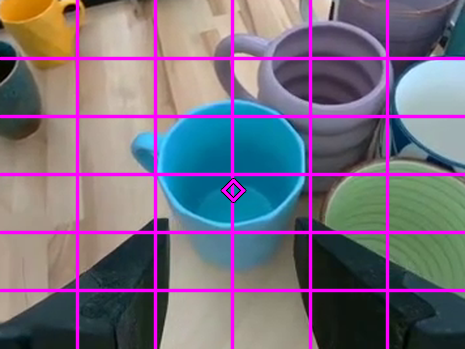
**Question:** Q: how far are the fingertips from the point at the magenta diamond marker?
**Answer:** The Euclidean distance from the gripper fingertips to the point at the magenta diamond marker is 224 mm.

